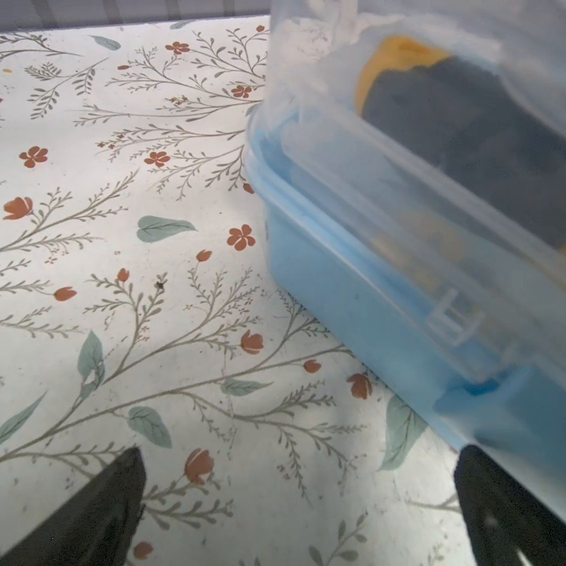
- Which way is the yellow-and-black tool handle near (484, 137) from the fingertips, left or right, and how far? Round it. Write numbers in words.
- Right by four centimetres
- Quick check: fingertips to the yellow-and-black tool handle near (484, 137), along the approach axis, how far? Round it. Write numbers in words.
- Two centimetres
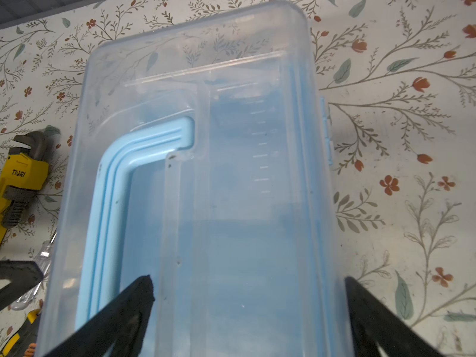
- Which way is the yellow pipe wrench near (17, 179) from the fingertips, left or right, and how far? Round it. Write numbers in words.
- Left by twenty-nine centimetres
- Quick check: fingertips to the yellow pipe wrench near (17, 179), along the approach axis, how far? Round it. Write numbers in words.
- Seventeen centimetres
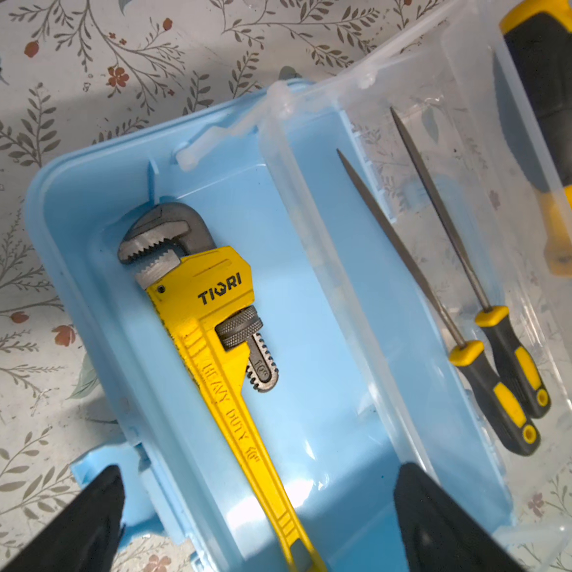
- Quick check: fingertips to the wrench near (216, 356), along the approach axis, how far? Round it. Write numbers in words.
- Ten centimetres
